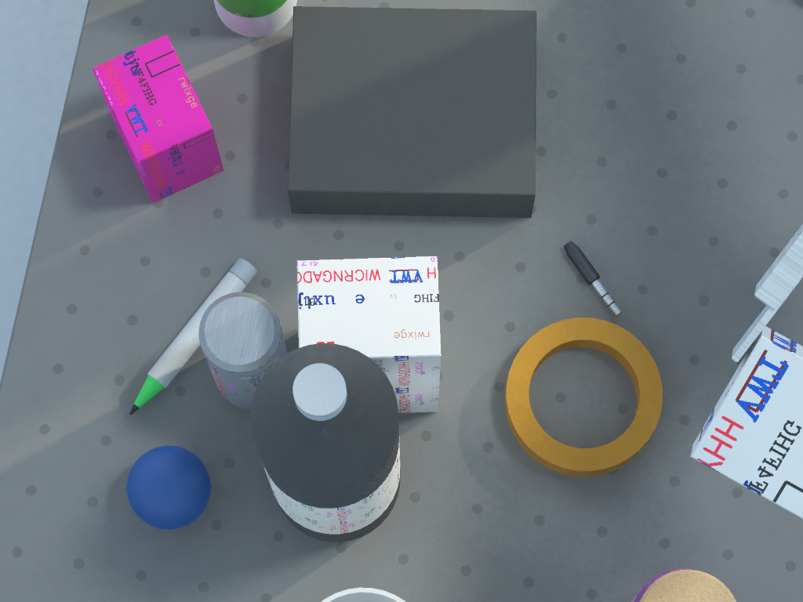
The width of the roll of tape is 0.11 m.
From the lens, the can is about 1.52 m away.
The ball is approximately 0.06 m in width.
From where the picture was taken, the roll of tape is about 1.63 m away.
